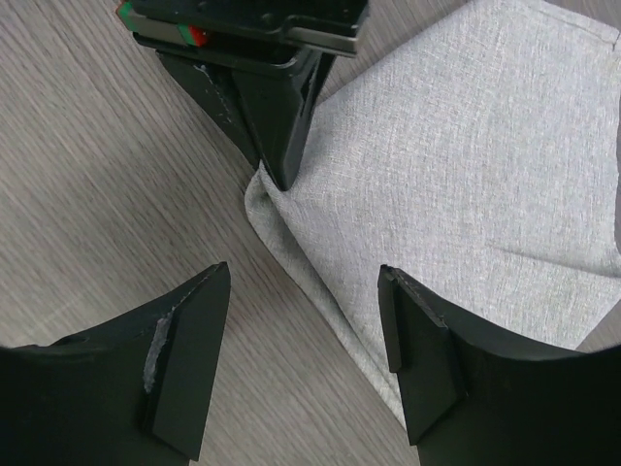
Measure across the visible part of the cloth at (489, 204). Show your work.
True size ≈ 23.3 cm
Edges: (384, 58), (584, 336)
Size in pixels = sqrt((584 - 384)^2 + (336 - 58)^2) = 342 px
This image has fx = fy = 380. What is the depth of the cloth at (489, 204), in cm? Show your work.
Depth = focal length * true size / size in pixels = 380 * 23.3 / 342 = 25.9 cm
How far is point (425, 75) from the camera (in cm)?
24.3
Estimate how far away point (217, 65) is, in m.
0.12
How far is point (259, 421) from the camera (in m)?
0.20
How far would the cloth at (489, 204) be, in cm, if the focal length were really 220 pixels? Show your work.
Depth = focal length * true size / size in pixels = 220 * 23.3 / 342 = 15.0 cm
